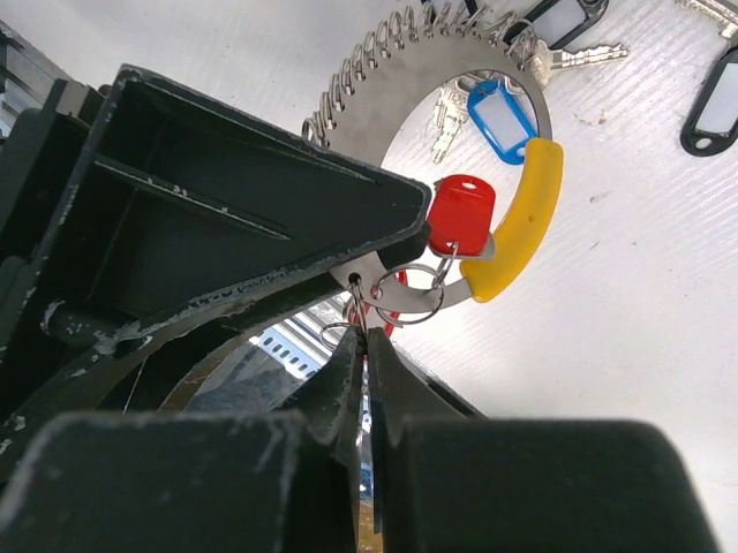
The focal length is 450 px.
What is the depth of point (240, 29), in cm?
25.1
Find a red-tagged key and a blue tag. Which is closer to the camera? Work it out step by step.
Red-tagged key: at (459, 218), depth ~ 15.6 cm
Blue tag: at (498, 115), depth ~ 23.3 cm
Depths: 15.6 < 23.3
Answer: red-tagged key
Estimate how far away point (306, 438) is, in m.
0.036
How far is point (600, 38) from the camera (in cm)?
20.0
